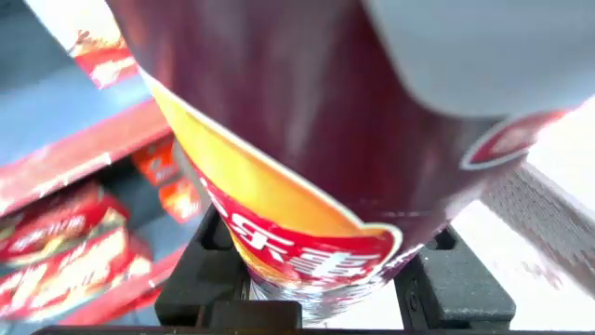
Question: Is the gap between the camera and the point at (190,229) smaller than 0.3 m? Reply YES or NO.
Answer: NO

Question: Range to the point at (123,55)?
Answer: 38.0 cm

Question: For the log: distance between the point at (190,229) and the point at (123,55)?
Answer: 49.8 cm

